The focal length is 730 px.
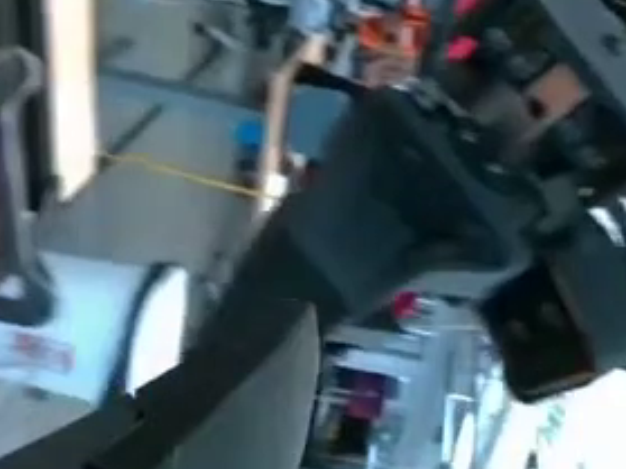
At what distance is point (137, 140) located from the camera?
132.12 inches

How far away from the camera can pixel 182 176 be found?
13.318 ft

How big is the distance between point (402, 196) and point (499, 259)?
0.099 feet

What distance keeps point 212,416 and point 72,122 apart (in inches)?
29.13

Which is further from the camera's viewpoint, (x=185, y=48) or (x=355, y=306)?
(x=185, y=48)

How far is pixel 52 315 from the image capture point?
0.728 m

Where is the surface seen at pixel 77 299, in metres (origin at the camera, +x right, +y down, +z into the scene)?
(-0.620, 0.173, 2.120)

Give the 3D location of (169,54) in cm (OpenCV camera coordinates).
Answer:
(-63.9, -82.9, 347.9)

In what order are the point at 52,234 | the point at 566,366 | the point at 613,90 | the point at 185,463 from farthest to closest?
the point at 52,234
the point at 566,366
the point at 613,90
the point at 185,463

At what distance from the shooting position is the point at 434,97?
0.183 metres

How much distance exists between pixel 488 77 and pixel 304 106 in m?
2.190

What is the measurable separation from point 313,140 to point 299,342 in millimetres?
2303

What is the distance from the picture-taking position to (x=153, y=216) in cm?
378.5

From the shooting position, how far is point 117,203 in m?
3.321

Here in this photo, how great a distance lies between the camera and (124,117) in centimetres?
316.7

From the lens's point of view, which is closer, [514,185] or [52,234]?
[514,185]

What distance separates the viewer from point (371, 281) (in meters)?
0.184

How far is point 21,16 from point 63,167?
182 millimetres

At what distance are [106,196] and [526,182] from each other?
314.4cm

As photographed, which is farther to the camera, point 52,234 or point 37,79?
point 52,234

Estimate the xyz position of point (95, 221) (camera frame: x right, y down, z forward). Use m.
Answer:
(-0.855, -0.059, 3.141)

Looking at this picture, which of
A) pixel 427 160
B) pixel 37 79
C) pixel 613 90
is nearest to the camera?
pixel 613 90

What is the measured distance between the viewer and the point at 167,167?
3772 millimetres
